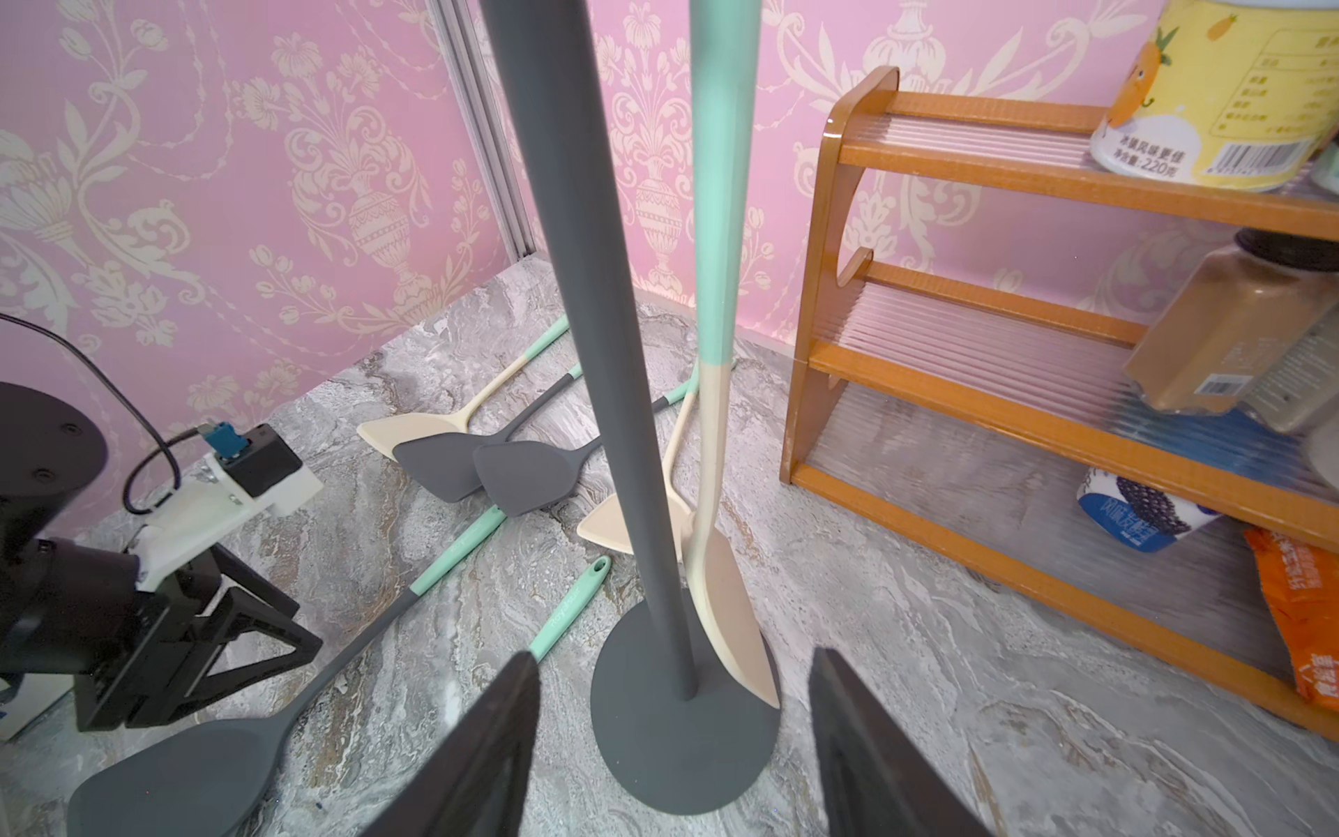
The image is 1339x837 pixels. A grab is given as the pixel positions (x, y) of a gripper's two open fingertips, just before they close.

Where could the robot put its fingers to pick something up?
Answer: [[563, 588], [597, 613]]

